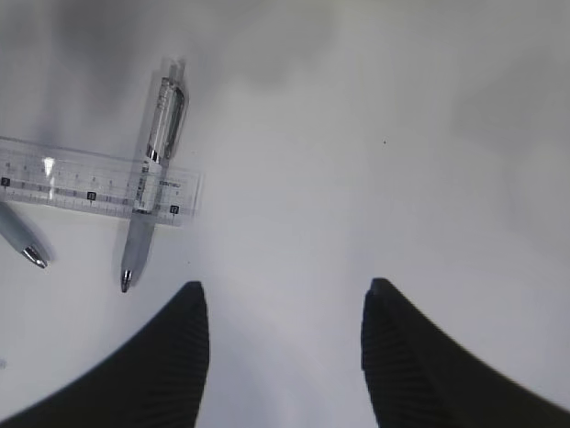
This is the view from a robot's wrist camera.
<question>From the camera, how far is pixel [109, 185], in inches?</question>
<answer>Estimated at 11.2 inches.</answer>
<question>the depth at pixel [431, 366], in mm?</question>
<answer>79 millimeters from the camera.</answer>
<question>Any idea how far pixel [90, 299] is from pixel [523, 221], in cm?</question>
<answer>Approximately 30.2 centimeters.</answer>
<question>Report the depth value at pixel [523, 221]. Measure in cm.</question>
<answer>32.1 centimeters, roughly.</answer>
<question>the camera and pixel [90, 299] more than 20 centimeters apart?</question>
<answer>Yes.</answer>
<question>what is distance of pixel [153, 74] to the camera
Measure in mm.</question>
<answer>Approximately 284 millimeters.</answer>
